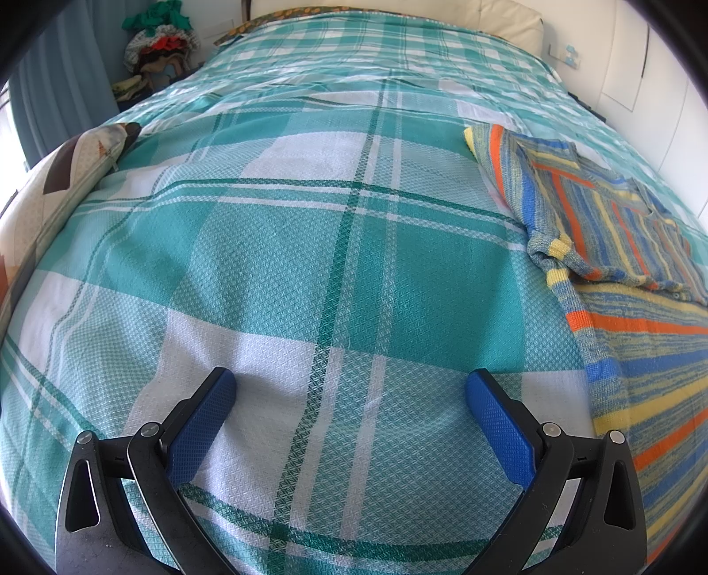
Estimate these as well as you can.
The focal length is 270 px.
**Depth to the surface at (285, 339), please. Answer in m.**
0.095

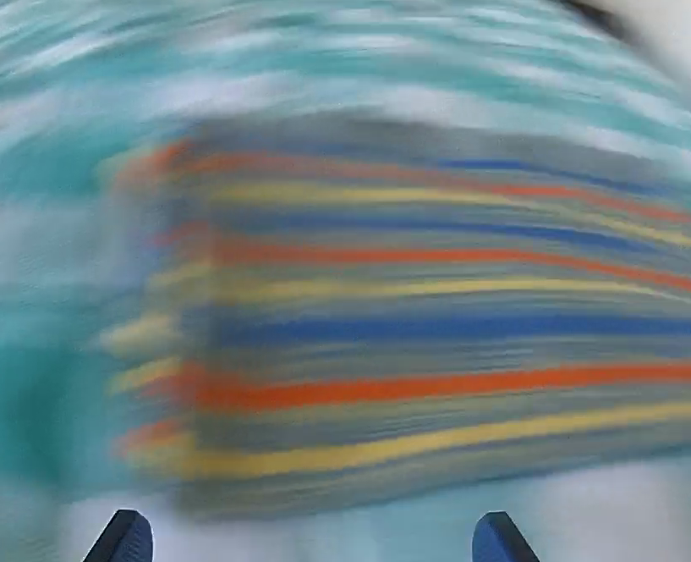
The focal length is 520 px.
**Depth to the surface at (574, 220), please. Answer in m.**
0.330

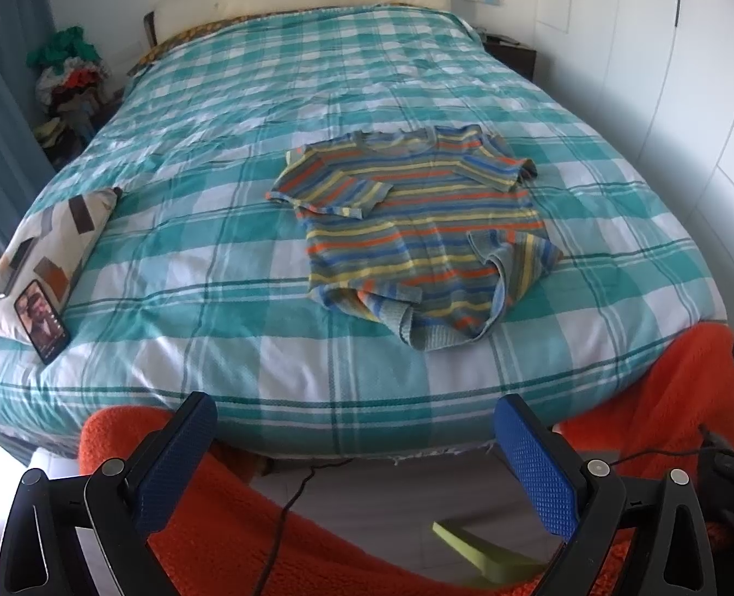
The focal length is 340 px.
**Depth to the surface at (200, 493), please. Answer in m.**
0.189

